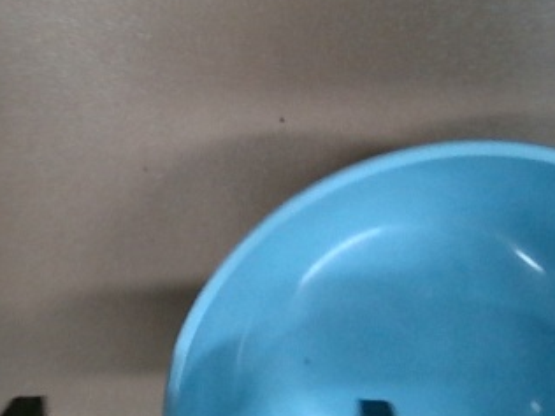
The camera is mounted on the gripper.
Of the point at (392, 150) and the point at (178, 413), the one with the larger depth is the point at (392, 150).
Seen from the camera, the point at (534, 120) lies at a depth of 7.5 inches.
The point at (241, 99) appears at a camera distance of 7.3 inches.
